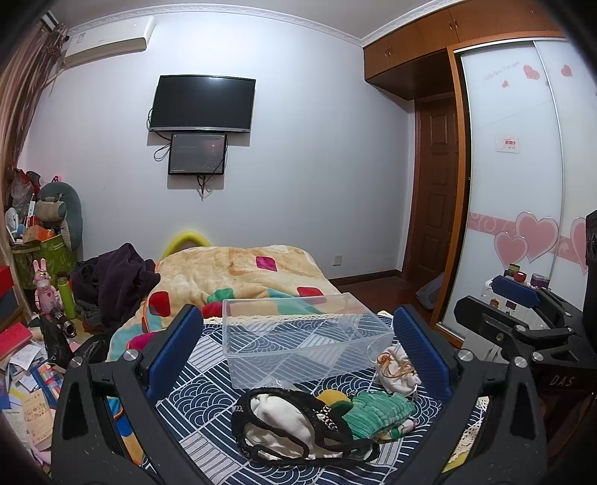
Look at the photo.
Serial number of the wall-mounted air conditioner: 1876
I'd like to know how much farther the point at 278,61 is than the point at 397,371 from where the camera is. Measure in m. 1.18
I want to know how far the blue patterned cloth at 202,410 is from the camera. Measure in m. 0.22
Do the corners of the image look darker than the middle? Yes, the corners are dark while the middle of the picture is bright.
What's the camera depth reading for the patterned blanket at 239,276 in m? 0.80
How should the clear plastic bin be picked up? Grip it firmly by the rim
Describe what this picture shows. A robot's or gripper's dark arms with blue pads reach toward a bed holding a clear plastic bin and some bundled fabric items, in a cluttered bedroom with a wall-mounted screen and a heart-decorated wardrobe.
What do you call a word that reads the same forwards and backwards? It is called a palindrome.
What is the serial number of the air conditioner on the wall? The air conditioner's serial number is 1876.
